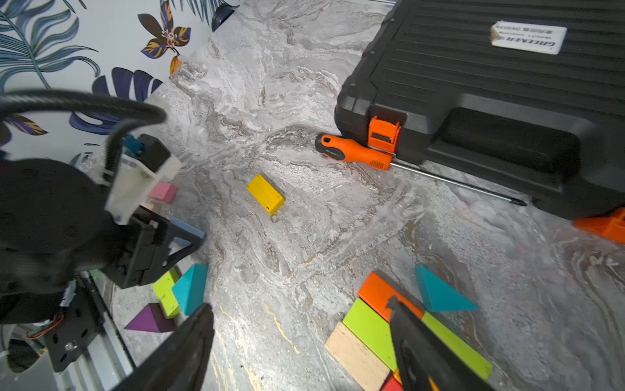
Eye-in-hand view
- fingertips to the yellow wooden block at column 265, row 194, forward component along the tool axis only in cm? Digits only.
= 22.4
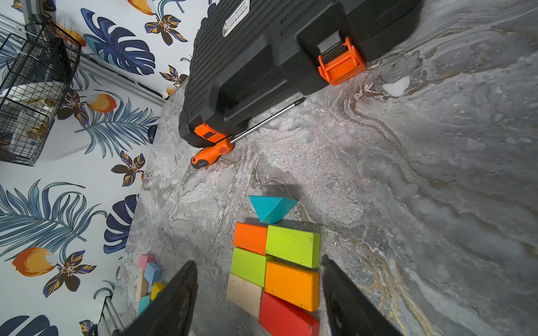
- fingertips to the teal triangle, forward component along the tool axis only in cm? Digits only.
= 10.6
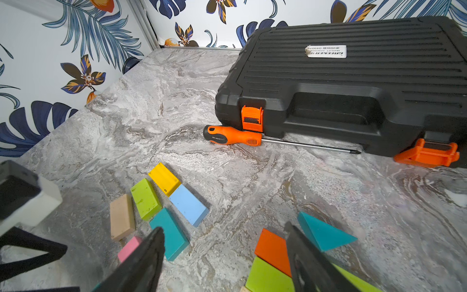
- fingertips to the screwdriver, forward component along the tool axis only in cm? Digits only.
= 20.4
